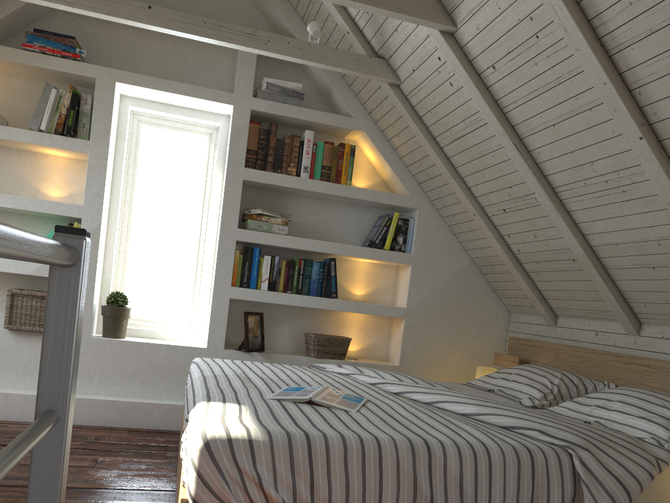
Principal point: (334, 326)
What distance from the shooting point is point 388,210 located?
11.7 ft

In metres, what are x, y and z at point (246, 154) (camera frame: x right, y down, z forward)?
(-0.49, -0.95, 3.18)

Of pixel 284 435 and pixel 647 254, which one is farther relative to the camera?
pixel 647 254

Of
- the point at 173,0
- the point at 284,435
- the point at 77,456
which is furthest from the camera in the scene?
the point at 173,0

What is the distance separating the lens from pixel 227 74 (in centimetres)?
329

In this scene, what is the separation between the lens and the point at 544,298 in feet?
10.2

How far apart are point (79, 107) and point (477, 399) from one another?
8.18 feet

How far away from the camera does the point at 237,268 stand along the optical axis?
321 cm

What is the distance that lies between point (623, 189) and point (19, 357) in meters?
2.86

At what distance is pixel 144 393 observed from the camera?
10.2 feet

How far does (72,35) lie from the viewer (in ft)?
10.1

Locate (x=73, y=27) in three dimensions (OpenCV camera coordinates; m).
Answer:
(-1.40, -1.60, 3.07)

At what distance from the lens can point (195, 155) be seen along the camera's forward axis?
3.43 m

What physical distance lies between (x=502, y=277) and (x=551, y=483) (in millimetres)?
1957

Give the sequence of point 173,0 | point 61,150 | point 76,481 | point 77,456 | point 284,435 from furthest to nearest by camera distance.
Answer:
point 173,0, point 61,150, point 77,456, point 76,481, point 284,435

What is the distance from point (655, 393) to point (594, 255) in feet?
2.22

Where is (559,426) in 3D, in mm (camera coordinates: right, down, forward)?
(667, 297, 1707)

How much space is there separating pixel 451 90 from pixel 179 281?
1885 millimetres

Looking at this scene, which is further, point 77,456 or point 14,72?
point 14,72

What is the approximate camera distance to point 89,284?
2995 mm

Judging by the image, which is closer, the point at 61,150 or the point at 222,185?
the point at 61,150

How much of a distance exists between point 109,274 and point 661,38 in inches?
108

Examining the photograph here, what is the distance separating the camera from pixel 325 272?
332 centimetres
